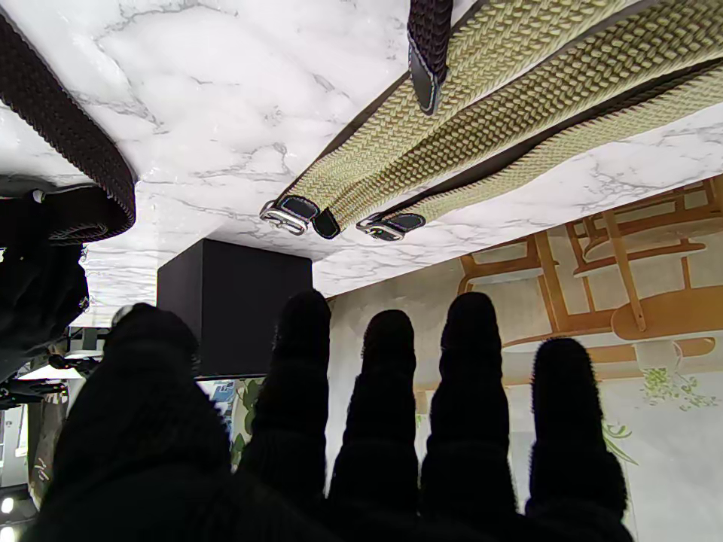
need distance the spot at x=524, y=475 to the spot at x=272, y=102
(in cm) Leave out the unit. 57.3
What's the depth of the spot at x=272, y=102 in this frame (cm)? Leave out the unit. 24.3
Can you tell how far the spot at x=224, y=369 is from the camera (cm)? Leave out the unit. 43.3
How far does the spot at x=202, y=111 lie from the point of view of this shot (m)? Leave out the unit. 0.247
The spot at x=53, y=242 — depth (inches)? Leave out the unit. 12.9
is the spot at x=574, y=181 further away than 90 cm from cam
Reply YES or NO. NO.
